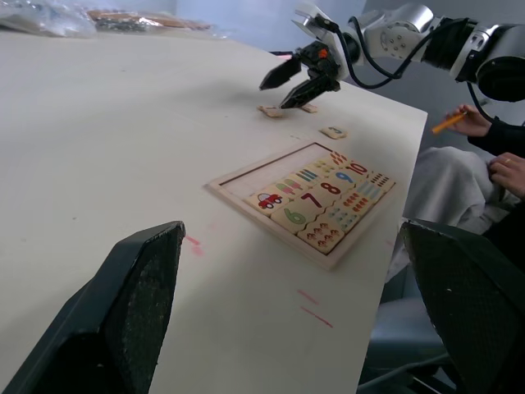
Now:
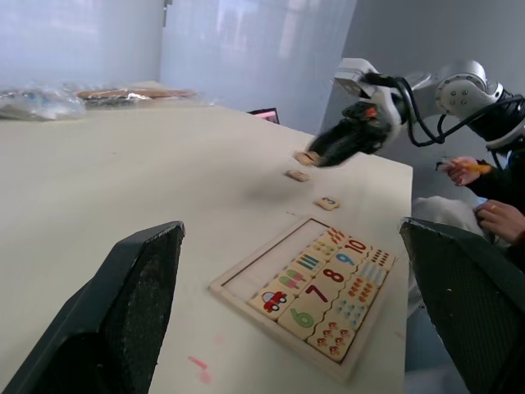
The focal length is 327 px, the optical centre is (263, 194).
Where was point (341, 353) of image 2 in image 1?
[329, 247]
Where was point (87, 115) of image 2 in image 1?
[97, 35]
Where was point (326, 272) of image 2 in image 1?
[323, 184]
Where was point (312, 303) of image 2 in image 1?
[306, 206]
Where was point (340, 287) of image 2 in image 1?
[335, 198]
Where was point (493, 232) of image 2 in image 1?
[504, 187]
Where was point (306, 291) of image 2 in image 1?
[301, 197]
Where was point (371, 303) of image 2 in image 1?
[364, 213]
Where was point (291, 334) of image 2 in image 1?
[282, 228]
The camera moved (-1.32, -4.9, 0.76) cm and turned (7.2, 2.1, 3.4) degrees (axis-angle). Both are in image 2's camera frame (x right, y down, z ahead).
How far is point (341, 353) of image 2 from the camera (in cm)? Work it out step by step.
Match in image 1: (329, 247)
Lens distortion: small
With the camera's turn undone = (329, 247) rotated by (-7.2, -2.1, -3.4) degrees = (323, 286)
Disparity in y = 286 − 353 = -67 px
Pixels from centre = 286 − 194 = 92 px
Depth = (focal length × move down − pixels from centre × move ahead) ÷ disparity = (327 × (-4.9) − 92 × 0.76) ÷ (-67) = (-1602.3 − 69.92) ÷ (-67) = -1672.22 ÷ (-67) = 25.0 cm
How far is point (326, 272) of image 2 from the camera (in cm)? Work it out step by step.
Match in image 1: (323, 184)
Lens distortion: small
With the camera's turn undone = (323, 184) rotated by (-7.2, -2.1, -3.4) degrees = (311, 222)
Disparity in y = 222 − 272 = -50 px
Pixels from centre = 222 − 194 = 28 px
Depth = (focal length × move down − pixels from centre × move ahead) ÷ disparity = (327 × (-4.9) − 28 × 0.76) ÷ (-50) = (-1602.3 − 21.28) ÷ (-50) = -1623.58 ÷ (-50) = 32.5 cm
